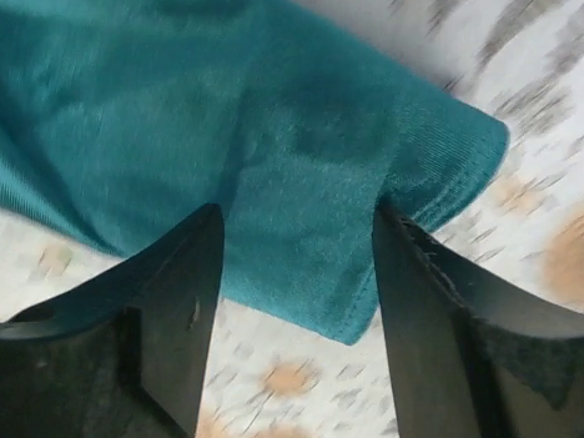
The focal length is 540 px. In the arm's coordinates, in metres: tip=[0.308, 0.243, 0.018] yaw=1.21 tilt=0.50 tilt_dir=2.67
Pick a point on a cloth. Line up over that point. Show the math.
Cloth: at (9, 44)
Where the gripper would land: (295, 206)
Offset right in the picture ≈ -0.073 m
Offset up in the picture ≈ 0.047 m
Picture right, in the arm's axes = (cos(yaw), sin(yaw)) = (cos(1.21), sin(1.21)) = (0.353, 0.936)
Picture up, in the arm's axes = (-sin(yaw), cos(yaw)) = (-0.936, 0.353)
Move = offset right × picture right + offset up × picture up = -0.073 × (0.353, 0.936) + 0.047 × (-0.936, 0.353) = (-0.070, -0.052) m
Goal = tip + move = (0.308, 0.243) + (-0.070, -0.052) = (0.238, 0.191) m
Distance to move = √((-0.070)² + (-0.052)²) = 0.087 m
Lined up already (within 0.02 m)? 0.087 ≥ 0.02, so no
